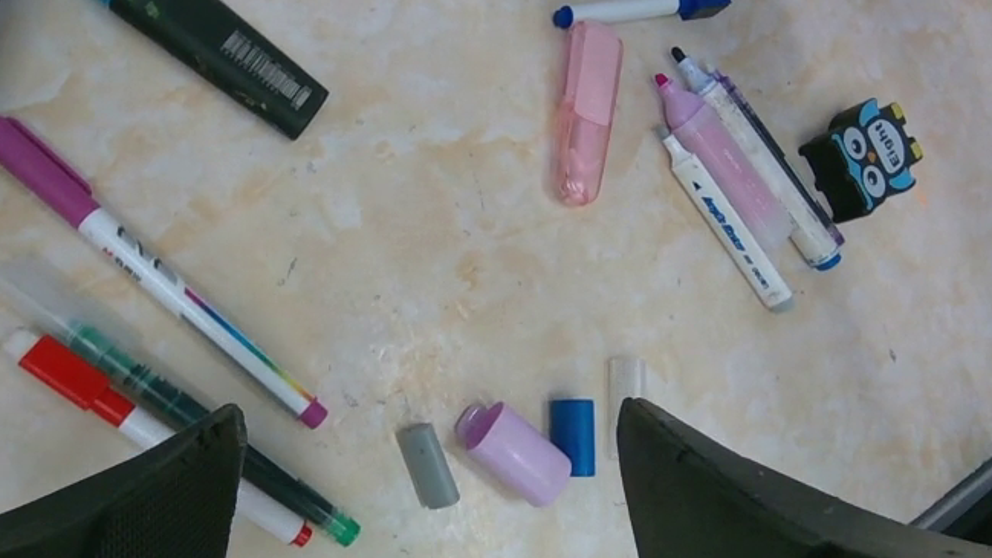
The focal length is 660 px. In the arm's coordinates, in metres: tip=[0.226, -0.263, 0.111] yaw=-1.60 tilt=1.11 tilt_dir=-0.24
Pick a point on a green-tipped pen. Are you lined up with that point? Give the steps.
Green-tipped pen: pixel (286, 488)
Where the gripper would land if it went straight down: (327, 432)
Gap right in the picture ≈ -0.014 m
Gap up in the picture ≈ -0.019 m
Picture right, in the arm's axes = (cos(yaw), sin(yaw)) = (cos(-1.60), sin(-1.60)) = (-0.029, -1.000)
Picture up, in the arm's axes = (-sin(yaw), cos(yaw)) = (1.000, -0.029)
Move = gap right · picture right + gap up · picture up = -0.014 · (-0.029, -1.000) + (-0.019) · (1.000, -0.029) = (-0.019, 0.015) m
Target = tip + move = (0.226, -0.263) + (-0.019, 0.015) = (0.207, -0.248) m
Length of the move = √((-0.019)² + 0.015²) = 0.024 m
Lined up (within 0.02 m)? 0.024 ≥ 0.02, so no
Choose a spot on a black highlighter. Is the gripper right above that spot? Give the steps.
Black highlighter: pixel (214, 38)
Where the gripper would land if it went straight down: (327, 432)
Gap right in the picture ≈ -0.050 m
Gap up in the picture ≈ 0.131 m
Picture right, in the arm's axes = (cos(yaw), sin(yaw)) = (cos(-1.60), sin(-1.60)) = (-0.029, -1.000)
Picture up, in the arm's axes = (-sin(yaw), cos(yaw)) = (1.000, -0.029)
Move = gap right · picture right + gap up · picture up = -0.050 · (-0.029, -1.000) + 0.131 · (1.000, -0.029) = (0.132, 0.046) m
Target = tip + move = (0.226, -0.263) + (0.132, 0.046) = (0.358, -0.217) m
Length of the move = √(0.132² + 0.046²) = 0.140 m
Lined up (within 0.02 m)? 0.140 ≥ 0.02, so no
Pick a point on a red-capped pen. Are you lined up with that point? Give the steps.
Red-capped pen: pixel (104, 401)
Where the gripper would land if it went straight down: (327, 432)
Gap right in the picture ≈ -0.072 m
Gap up in the picture ≈ 0.007 m
Picture right, in the arm's axes = (cos(yaw), sin(yaw)) = (cos(-1.60), sin(-1.60)) = (-0.029, -1.000)
Picture up, in the arm's axes = (-sin(yaw), cos(yaw)) = (1.000, -0.029)
Move = gap right · picture right + gap up · picture up = -0.072 · (-0.029, -1.000) + 0.007 · (1.000, -0.029) = (0.009, 0.072) m
Target = tip + move = (0.226, -0.263) + (0.009, 0.072) = (0.235, -0.191) m
Length of the move = √(0.009² + 0.072²) = 0.073 m
Lined up (within 0.02 m)? 0.073 ≥ 0.02, so no
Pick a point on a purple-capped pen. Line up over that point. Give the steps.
Purple-capped pen: pixel (144, 268)
Where the gripper would land if it went straight down: (327, 432)
Gap right in the picture ≈ -0.064 m
Gap up in the picture ≈ 0.050 m
Picture right, in the arm's axes = (cos(yaw), sin(yaw)) = (cos(-1.60), sin(-1.60)) = (-0.029, -1.000)
Picture up, in the arm's axes = (-sin(yaw), cos(yaw)) = (1.000, -0.029)
Move = gap right · picture right + gap up · picture up = -0.064 · (-0.029, -1.000) + 0.050 · (1.000, -0.029) = (0.052, 0.063) m
Target = tip + move = (0.226, -0.263) + (0.052, 0.063) = (0.278, -0.200) m
Length of the move = √(0.052² + 0.063²) = 0.082 m
Lined up before the move (within 0.02 m)? 0.082 ≥ 0.02, so no
